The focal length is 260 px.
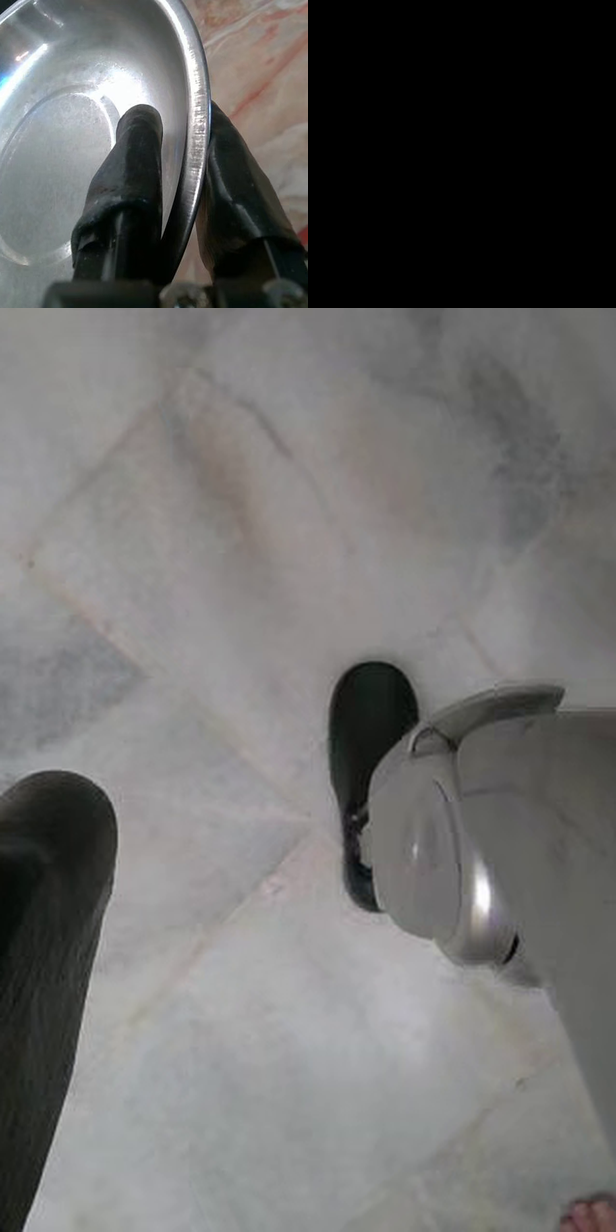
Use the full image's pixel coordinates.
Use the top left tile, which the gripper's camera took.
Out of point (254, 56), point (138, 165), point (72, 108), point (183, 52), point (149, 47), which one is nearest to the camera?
point (138, 165)

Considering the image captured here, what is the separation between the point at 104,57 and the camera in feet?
0.472

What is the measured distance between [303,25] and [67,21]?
0.276m

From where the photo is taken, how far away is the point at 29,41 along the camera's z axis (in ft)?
0.555

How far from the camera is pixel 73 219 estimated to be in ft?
0.390

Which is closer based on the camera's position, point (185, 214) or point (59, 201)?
point (185, 214)

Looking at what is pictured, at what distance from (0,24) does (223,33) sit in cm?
35.9

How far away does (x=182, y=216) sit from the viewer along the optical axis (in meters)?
0.064

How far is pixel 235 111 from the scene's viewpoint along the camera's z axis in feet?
0.907

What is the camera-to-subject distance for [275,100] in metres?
0.255

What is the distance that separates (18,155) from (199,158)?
0.134 meters

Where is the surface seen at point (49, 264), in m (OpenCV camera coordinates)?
(-0.048, 0.051, 0.119)

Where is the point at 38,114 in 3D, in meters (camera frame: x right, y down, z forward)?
(-0.074, -0.025, 0.165)

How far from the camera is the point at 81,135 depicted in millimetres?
134

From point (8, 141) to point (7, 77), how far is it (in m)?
0.045

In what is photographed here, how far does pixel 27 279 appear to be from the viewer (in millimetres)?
123

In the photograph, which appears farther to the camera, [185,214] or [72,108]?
[72,108]
